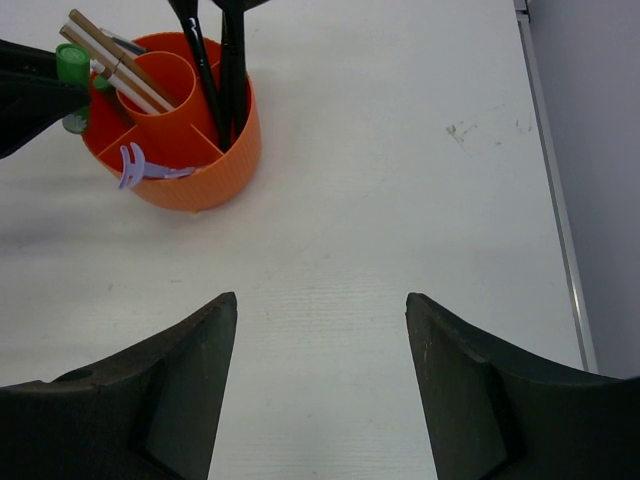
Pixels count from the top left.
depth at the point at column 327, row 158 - 42.6 cm
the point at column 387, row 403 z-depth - 35.8 cm
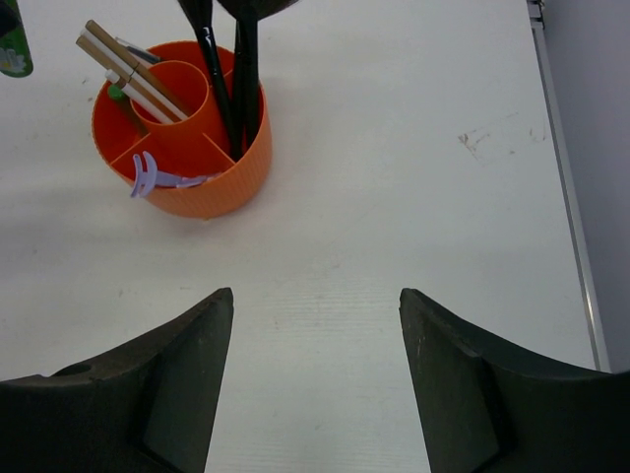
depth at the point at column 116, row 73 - 28.3 cm
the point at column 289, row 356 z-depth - 36.0 cm
